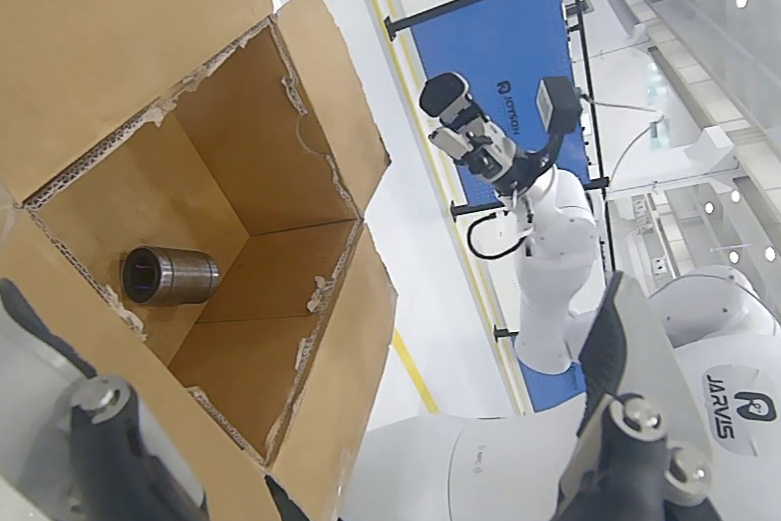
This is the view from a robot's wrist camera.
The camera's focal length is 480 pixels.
[request] Judging by depth from the camera, is the cardboard box @ (86, 4) farther or closer than the cylinder?
[reply] Closer
[request] Which way must the cylinder move to be centred horizontally in the photo, right or left?
[reply] Right
[request] Is the cylinder less than 3 cm wide from edge to edge?
[reply] No
[request] quick one: in the image, would the cylinder go down or up to get to the cardboard box @ (86, 4)?
[reply] Up
[request] which way would the cardboard box @ (86, 4) have to go, left or right, to be in the middle of the frame horizontally?
[reply] Right
